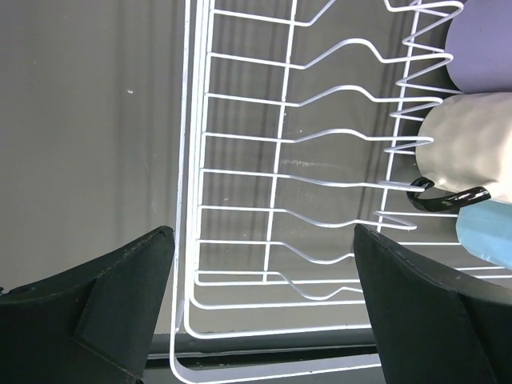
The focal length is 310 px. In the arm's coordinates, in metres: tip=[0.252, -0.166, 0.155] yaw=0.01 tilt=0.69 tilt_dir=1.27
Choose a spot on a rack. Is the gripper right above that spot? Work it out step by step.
Rack: pixel (203, 207)
Spot straight below the gripper: (225, 181)
Gap right in the picture ≈ -0.020 m
Gap up in the picture ≈ -0.022 m
Picture right, in the arm's axes = (cos(yaw), sin(yaw)) = (cos(0.01), sin(0.01)) = (1.000, 0.010)
Picture up, in the arm's axes = (-sin(yaw), cos(yaw)) = (-0.010, 1.000)
Move = gap right × picture right + gap up × picture up = -0.020 × (1.000, 0.010) + (-0.022) × (-0.010, 1.000) = (-0.020, -0.022) m
Goal = tip + move = (0.252, -0.166) + (-0.020, -0.022) = (0.232, -0.188) m
Length of the move = √((-0.020)² + (-0.022)²) = 0.030 m
Lined up (within 0.02 m)? 0.030 ≥ 0.02, so no
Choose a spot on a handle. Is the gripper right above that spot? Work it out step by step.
Handle: pixel (475, 195)
Spot straight below the gripper: (225, 181)
Gap right in the picture ≈ 0.170 m
Gap up in the picture ≈ -0.001 m
Picture right, in the arm's axes = (cos(yaw), sin(yaw)) = (cos(0.01), sin(0.01)) = (1.000, 0.010)
Picture up, in the arm's axes = (-sin(yaw), cos(yaw)) = (-0.010, 1.000)
Move = gap right × picture right + gap up × picture up = 0.170 × (1.000, 0.010) + (-0.001) × (-0.010, 1.000) = (0.170, 0.001) m
Goal = tip + move = (0.252, -0.166) + (0.170, 0.001) = (0.422, -0.165) m
Length of the move = √(0.170² + 0.001²) = 0.170 m
Lined up (within 0.02 m)? 0.170 ≥ 0.02, so no
